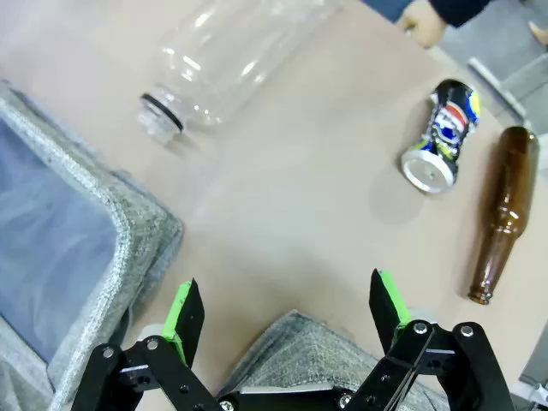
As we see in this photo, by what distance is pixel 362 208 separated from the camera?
260mm

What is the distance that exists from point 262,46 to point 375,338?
0.933 ft

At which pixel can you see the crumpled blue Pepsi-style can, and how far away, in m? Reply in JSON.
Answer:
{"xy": [441, 138], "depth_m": 0.232}

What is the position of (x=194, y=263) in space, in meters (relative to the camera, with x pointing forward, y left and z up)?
(0.240, 0.063, -0.041)

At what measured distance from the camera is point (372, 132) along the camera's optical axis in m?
0.267

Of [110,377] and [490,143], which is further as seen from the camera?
[490,143]

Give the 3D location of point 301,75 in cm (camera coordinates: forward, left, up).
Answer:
(26.5, -2.5, 12.3)

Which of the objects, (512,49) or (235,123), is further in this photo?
(512,49)

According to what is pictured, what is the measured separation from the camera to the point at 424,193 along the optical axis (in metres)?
0.269

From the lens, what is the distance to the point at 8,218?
215 mm

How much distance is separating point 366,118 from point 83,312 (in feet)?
0.980

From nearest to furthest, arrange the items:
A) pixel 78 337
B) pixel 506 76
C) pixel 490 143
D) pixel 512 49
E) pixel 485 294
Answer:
pixel 78 337
pixel 485 294
pixel 490 143
pixel 512 49
pixel 506 76

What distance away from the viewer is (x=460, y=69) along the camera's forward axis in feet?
4.151

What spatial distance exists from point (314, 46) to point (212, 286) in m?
0.236

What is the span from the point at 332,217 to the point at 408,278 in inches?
3.60

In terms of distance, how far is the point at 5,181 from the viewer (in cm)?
21.7

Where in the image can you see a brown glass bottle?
(501,210)

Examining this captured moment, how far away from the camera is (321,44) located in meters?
0.271

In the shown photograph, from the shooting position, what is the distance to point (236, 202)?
0.248 meters
